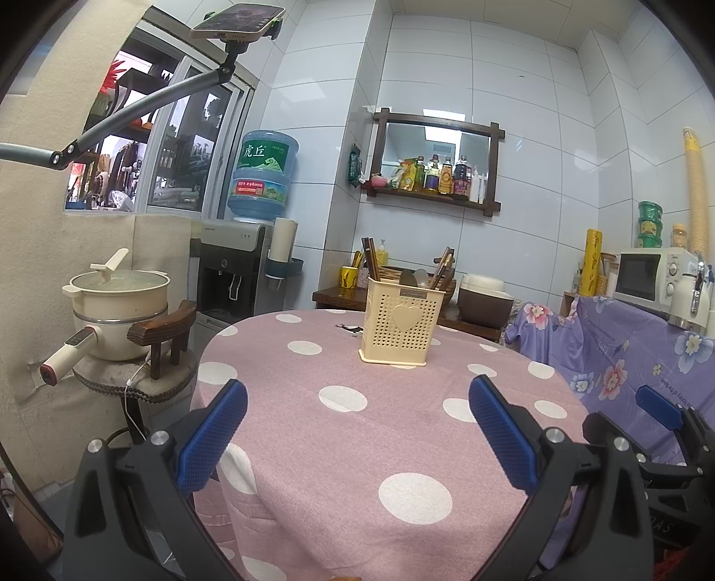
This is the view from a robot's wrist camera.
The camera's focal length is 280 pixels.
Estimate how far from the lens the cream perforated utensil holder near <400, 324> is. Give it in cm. 50.0cm
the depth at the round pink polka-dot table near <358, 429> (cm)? 30.0cm
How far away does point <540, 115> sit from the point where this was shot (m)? 1.109m
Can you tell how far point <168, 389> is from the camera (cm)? 46.1cm
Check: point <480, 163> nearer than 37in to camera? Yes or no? no
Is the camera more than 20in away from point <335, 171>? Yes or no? yes
